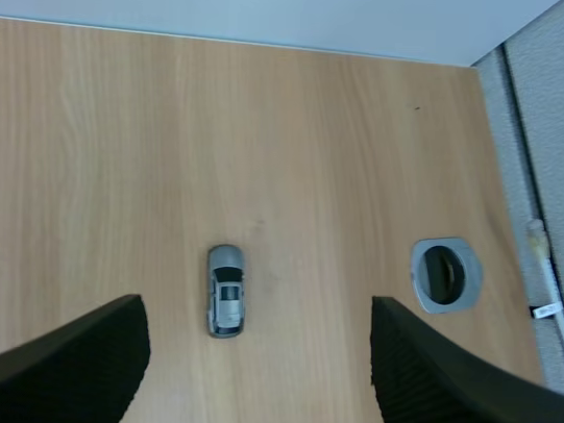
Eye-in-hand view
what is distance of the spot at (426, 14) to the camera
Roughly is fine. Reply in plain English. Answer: Around 0.34 m.
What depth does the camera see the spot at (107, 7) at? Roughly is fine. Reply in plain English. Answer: It's roughly 0.30 m from the lens.
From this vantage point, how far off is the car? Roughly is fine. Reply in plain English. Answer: Roughly 0.29 m.
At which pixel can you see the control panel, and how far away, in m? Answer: I can't answer that: there isn't a control panel in the photo.
